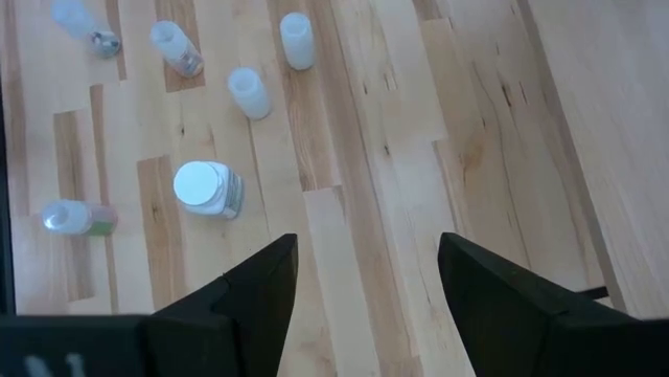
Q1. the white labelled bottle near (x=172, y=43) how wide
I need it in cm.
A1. Roughly 3.3cm.

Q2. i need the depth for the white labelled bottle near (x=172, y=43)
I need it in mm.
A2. 339mm from the camera.

